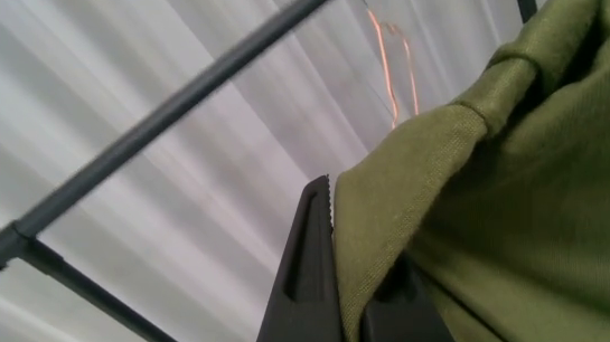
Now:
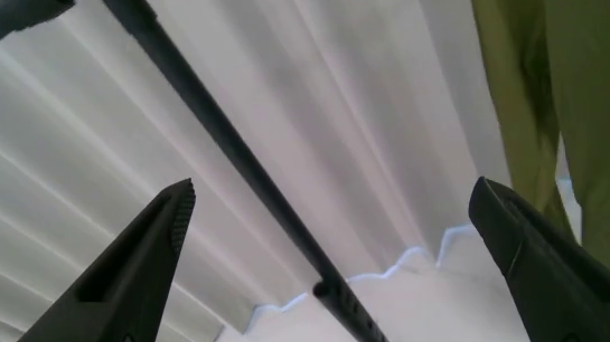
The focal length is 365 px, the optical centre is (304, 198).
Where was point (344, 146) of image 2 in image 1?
[253, 258]
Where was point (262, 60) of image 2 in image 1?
[166, 207]
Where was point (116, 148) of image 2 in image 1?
[40, 308]
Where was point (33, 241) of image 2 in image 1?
out of view
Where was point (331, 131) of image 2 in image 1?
[239, 248]
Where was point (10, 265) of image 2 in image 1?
out of view
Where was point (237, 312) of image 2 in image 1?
out of view
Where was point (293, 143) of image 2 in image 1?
[208, 266]
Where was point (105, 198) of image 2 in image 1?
out of view
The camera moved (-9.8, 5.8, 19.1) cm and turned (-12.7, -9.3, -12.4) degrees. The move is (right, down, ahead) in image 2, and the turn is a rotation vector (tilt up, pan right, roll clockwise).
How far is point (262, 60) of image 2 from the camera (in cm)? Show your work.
Same point in image 1: (166, 207)
Lens distortion: small
Without the rotation = (166, 207) rotated by (12.7, 9.3, 12.4) degrees = (237, 104)
Disparity in y = 104 - 60 = 44 px
Pixels from centre = 104 - 198 = -94 px
Depth = (focal length * move down - pixels from centre * move ahead) / disparity = (365 * 5.8 - (-94) * 19.1) / 44 = (2117 - (-1795.4)) / 44 = 3912.4 / 44 = 88.9 cm
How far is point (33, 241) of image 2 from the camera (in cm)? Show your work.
Same point in image 1: out of view, so can't triangulate
Depth ≈ 107.5 cm
